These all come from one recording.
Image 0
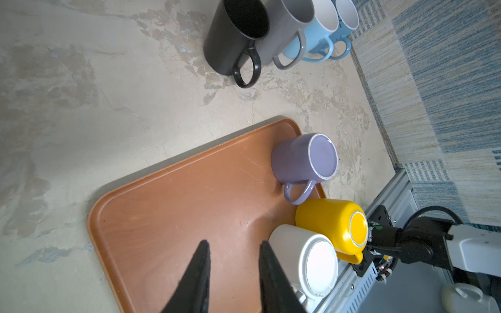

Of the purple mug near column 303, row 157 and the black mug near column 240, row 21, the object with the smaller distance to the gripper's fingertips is the purple mug.
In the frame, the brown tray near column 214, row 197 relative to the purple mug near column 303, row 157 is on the left.
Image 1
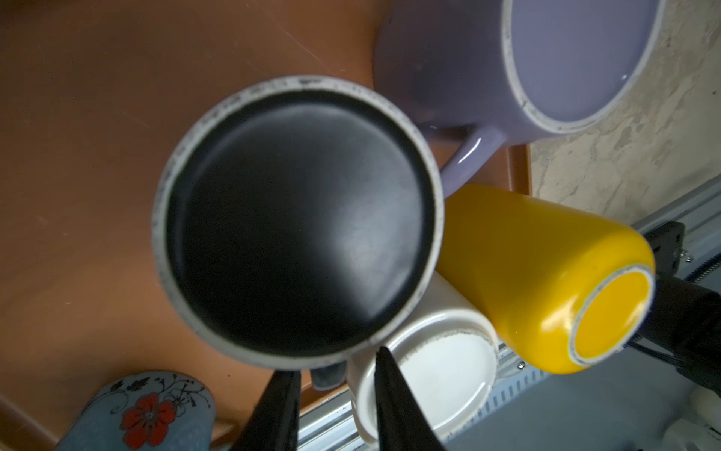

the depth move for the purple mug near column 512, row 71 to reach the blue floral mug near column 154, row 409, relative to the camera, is farther
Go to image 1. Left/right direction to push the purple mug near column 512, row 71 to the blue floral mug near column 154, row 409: left.
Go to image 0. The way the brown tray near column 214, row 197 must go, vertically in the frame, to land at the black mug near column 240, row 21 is up.
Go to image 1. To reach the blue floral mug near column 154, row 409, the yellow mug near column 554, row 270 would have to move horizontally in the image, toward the left.
